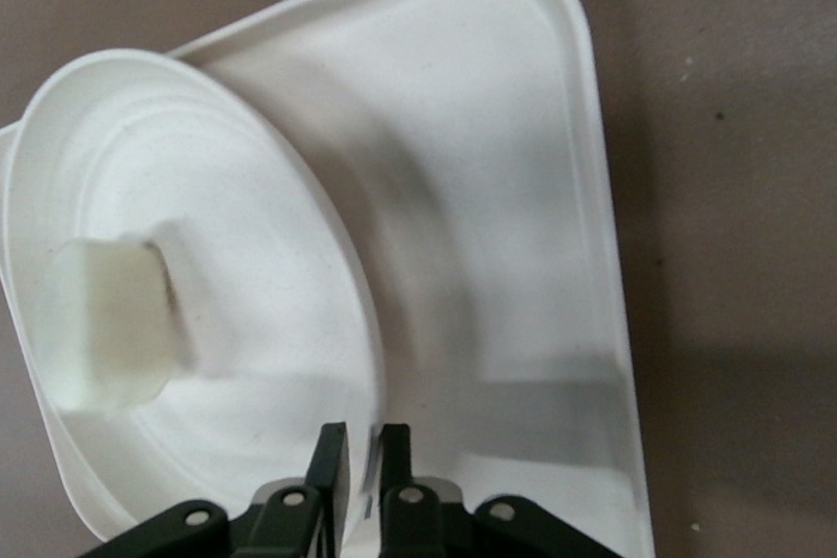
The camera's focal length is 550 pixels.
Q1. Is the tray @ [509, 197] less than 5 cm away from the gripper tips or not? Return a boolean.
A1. False

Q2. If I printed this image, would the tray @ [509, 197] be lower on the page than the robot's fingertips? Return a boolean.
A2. False

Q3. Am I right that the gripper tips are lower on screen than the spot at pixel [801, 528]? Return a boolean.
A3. False

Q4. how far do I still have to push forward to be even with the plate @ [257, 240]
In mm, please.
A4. 24 mm

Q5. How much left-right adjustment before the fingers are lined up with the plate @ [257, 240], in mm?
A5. Left: 36 mm

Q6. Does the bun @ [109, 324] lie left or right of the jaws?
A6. Left

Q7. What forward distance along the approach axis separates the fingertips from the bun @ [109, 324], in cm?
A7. 3.3 cm

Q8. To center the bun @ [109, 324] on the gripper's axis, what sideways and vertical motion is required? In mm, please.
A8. Left: 91 mm, then up: 32 mm

